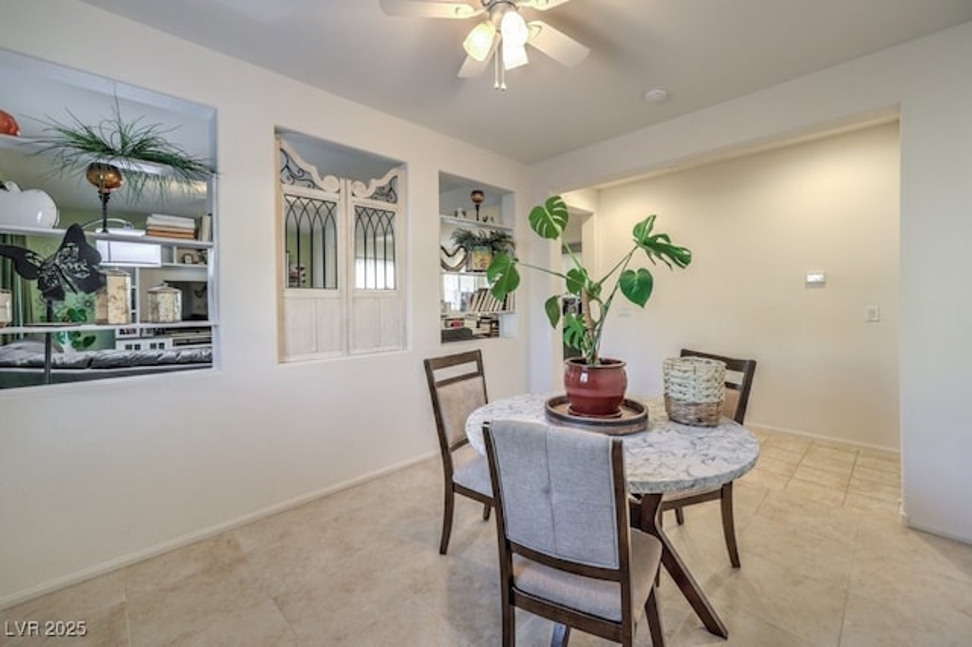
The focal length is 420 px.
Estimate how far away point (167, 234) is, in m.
2.078
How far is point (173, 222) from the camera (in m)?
2.082
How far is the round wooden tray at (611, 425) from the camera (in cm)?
153.1
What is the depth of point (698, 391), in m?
1.562
